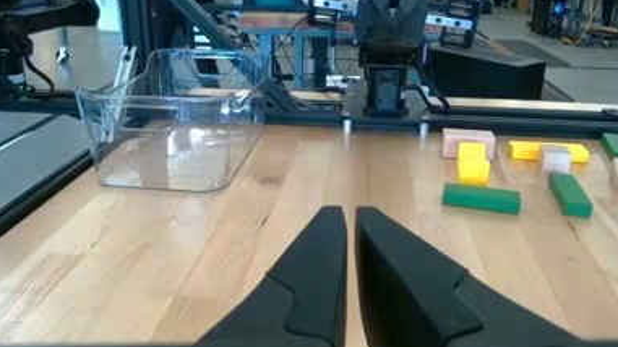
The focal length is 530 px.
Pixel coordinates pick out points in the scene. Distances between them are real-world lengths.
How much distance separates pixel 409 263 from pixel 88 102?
1.735ft

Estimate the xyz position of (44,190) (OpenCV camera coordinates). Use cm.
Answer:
(-27.3, 1.7, 53.7)

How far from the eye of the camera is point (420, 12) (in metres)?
0.557

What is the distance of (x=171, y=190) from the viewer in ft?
1.802

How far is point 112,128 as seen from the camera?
0.559 m

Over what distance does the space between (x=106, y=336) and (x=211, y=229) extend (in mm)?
149

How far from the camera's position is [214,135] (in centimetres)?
56.2

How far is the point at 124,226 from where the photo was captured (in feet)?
1.577

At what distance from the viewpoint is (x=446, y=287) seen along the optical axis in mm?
71

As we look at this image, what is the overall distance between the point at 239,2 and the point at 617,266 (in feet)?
6.589

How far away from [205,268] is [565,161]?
0.416 m

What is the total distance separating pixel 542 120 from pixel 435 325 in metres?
0.737

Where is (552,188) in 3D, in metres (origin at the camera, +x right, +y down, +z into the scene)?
(0.261, 0.016, 0.565)

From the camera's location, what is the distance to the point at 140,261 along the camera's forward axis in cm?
42.8

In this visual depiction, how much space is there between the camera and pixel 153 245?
17.70 inches

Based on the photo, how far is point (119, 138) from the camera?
0.566 meters

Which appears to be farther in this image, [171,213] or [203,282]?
[171,213]

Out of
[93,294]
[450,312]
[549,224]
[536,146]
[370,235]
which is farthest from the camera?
[536,146]

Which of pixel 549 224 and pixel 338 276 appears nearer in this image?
pixel 338 276

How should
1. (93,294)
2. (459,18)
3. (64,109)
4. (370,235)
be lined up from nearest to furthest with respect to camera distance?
(370,235)
(93,294)
(459,18)
(64,109)

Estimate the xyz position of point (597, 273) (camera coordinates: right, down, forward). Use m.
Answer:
(0.230, 0.079, 0.422)

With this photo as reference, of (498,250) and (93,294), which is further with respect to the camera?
(498,250)

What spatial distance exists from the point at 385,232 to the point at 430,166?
21.56 inches
